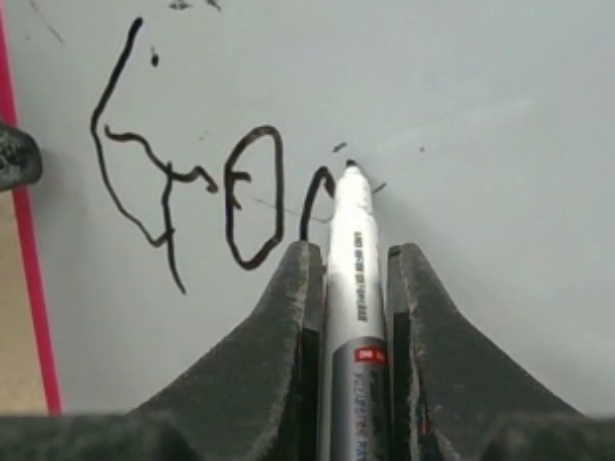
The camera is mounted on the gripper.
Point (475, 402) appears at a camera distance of 8.8 cm.
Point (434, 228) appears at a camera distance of 20.2 cm.
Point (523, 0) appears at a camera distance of 17.1 cm.
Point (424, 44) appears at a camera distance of 18.5 cm.
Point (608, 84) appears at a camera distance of 17.0 cm.
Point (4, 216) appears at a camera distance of 60.3 cm.
